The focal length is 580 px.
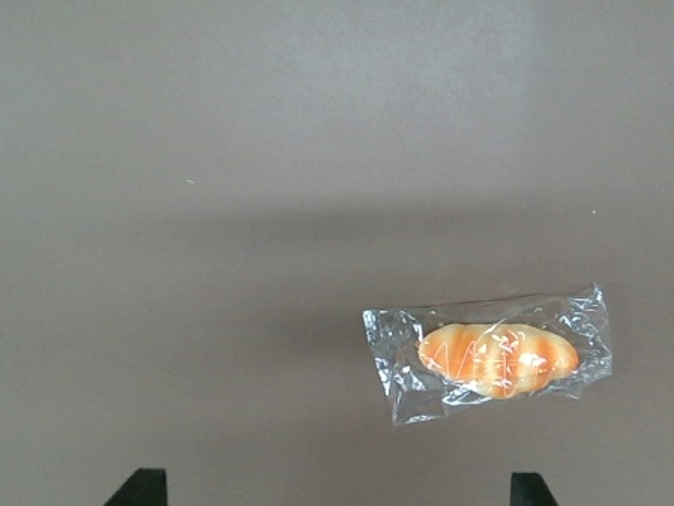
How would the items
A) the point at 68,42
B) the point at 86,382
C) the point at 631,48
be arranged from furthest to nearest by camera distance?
the point at 86,382 → the point at 68,42 → the point at 631,48

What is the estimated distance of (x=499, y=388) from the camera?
0.465m

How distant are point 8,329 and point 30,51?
0.234m

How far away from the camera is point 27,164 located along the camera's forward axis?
1.612ft

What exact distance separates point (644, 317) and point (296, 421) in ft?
1.039

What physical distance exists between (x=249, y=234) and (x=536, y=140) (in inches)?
9.65

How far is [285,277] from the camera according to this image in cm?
49.5

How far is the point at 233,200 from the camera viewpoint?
485 millimetres

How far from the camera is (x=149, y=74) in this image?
1.537ft

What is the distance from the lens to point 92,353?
52.1 cm

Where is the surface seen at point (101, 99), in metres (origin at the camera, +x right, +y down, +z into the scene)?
(-0.185, -0.121, 0.476)

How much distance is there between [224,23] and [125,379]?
1.023ft

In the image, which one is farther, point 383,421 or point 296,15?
point 383,421

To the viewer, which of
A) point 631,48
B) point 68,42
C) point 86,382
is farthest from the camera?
point 86,382

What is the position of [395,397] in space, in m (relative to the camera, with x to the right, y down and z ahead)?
(0.051, 0.125, 0.500)

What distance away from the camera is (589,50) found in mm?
438

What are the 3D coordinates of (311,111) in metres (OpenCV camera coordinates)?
(-0.019, -0.111, 0.465)

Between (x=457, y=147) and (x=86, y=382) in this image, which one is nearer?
(x=457, y=147)

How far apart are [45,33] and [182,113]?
0.118 metres

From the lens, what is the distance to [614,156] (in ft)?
1.487

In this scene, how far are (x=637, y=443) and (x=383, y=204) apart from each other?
316mm

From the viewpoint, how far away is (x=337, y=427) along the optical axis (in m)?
0.520

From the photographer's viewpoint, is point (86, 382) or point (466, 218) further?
point (86, 382)
